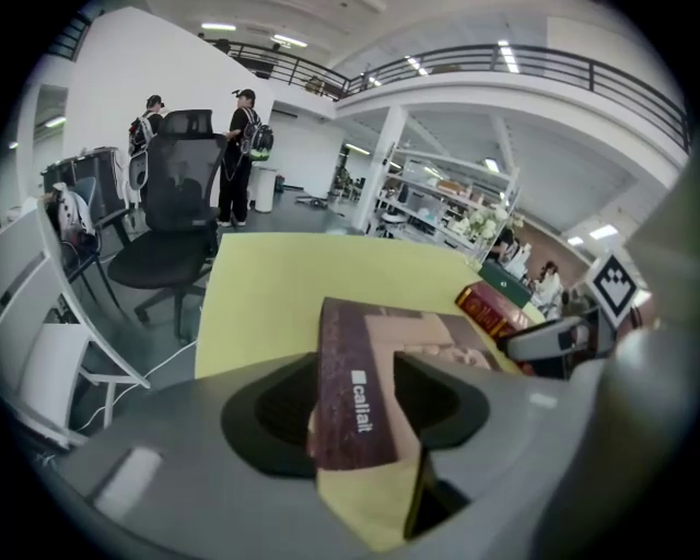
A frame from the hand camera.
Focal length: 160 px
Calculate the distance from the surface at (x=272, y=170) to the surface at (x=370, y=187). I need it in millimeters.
1637mm
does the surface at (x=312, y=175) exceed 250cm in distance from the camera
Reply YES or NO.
YES
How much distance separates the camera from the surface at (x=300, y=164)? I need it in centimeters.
469.4cm
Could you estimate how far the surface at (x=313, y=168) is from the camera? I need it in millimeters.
5016mm
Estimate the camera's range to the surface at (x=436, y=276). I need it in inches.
17.8in
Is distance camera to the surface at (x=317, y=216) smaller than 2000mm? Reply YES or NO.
NO
